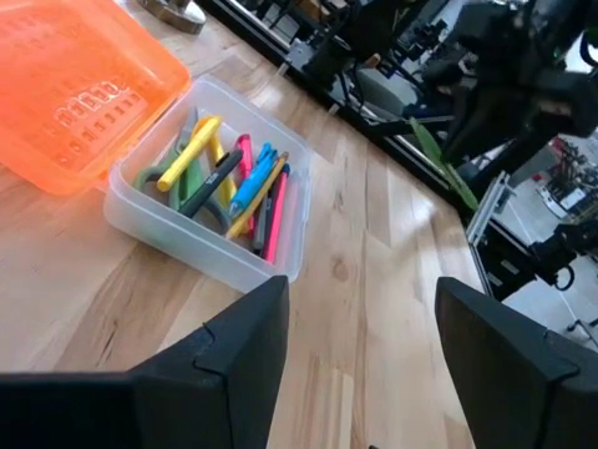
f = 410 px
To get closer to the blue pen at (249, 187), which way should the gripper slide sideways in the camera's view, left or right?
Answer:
left
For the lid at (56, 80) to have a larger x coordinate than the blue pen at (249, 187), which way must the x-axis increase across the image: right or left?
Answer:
left
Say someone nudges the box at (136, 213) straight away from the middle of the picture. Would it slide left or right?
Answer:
left
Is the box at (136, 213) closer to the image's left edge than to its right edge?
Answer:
yes
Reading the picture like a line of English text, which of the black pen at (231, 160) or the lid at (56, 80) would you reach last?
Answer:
the black pen
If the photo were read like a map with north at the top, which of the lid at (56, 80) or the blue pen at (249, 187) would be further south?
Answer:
the blue pen
